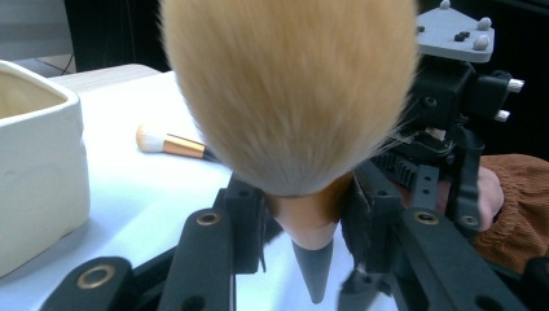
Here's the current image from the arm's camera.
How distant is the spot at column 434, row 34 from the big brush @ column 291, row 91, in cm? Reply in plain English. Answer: distance from the big brush @ column 291, row 91 to the spot at column 434, row 34 is roughly 13.8 cm
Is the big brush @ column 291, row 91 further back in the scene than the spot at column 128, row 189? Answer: no
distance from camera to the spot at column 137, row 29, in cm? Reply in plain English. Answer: The spot at column 137, row 29 has a depth from the camera of 118.5 cm.
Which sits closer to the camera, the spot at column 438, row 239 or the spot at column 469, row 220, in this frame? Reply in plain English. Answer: Measured from the camera, the closer of the spot at column 438, row 239 and the spot at column 469, row 220 is the spot at column 438, row 239.
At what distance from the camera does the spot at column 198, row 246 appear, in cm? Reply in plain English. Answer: The distance between the lens and the spot at column 198, row 246 is 6.2 cm.
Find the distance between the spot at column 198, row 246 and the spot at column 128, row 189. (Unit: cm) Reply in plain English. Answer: distance from the spot at column 198, row 246 to the spot at column 128, row 189 is roughly 24.0 cm
